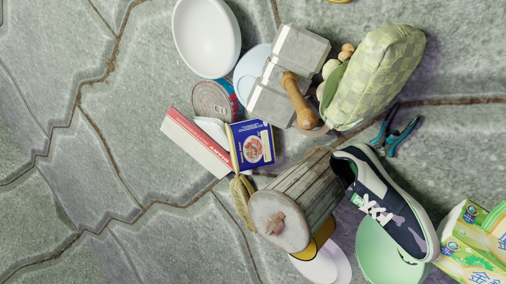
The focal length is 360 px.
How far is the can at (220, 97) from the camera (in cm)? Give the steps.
Opposite edges: (192, 106), (242, 106)
Physical size: about 11.8 cm
Size in the image = 242 - 192 = 50 px
Depth = focal length * physical size / size in the image = 360 * 11.8 / 50 = 85.0 cm
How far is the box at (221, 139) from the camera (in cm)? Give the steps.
Opposite edges: (196, 116), (251, 175)
Physical size: about 20.1 cm
Size in the image = sqrt((251 - 196)^2 + (175 - 116)^2) = 81 px
Depth = focal length * physical size / size in the image = 360 * 20.1 / 81 = 89.3 cm
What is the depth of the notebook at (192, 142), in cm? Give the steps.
Opposite edges: (164, 117), (231, 171)
Physical size: about 21.3 cm
Size in the image = sqrt((231 - 164)^2 + (171 - 117)^2) = 86 px
Depth = focal length * physical size / size in the image = 360 * 21.3 / 86 = 89.2 cm
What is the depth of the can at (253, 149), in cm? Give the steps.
Opposite edges: (245, 120), (256, 168)
Physical size: about 10.8 cm
Size in the image = sqrt((256 - 245)^2 + (168 - 120)^2) = 49 px
Depth = focal length * physical size / size in the image = 360 * 10.8 / 49 = 79.3 cm
